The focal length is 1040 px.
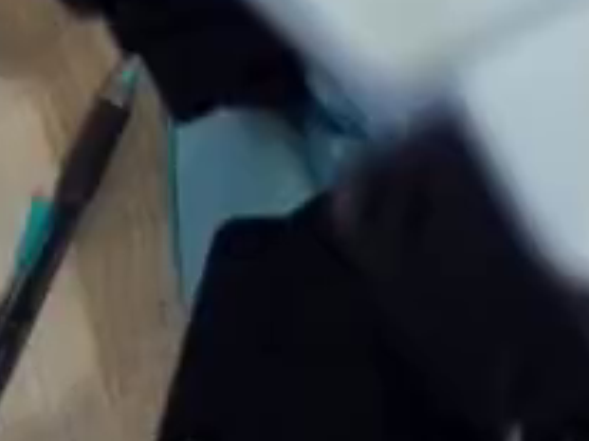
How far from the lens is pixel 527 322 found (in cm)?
10.6

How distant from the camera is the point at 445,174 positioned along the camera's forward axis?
4.18 inches

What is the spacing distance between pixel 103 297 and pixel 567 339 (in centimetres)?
27.9

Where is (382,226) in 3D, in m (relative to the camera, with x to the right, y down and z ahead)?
(0.009, 0.001, 0.108)

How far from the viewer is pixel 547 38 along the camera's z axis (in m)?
0.10

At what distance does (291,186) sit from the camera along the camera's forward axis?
11.43 inches

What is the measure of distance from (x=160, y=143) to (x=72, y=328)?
67 mm

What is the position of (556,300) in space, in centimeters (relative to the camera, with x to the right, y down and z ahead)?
(2.7, 0.8, 10.6)

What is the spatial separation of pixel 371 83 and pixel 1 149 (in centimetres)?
23.1

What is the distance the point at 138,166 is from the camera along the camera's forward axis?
363mm

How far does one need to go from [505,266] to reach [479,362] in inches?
0.39

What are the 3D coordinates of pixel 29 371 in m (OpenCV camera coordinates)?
(-0.083, 0.048, 0.370)

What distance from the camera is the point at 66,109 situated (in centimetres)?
35.4

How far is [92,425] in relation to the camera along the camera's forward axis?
379mm

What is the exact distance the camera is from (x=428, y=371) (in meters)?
0.11

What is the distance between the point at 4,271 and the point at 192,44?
0.503 feet

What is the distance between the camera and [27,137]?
1.157 ft
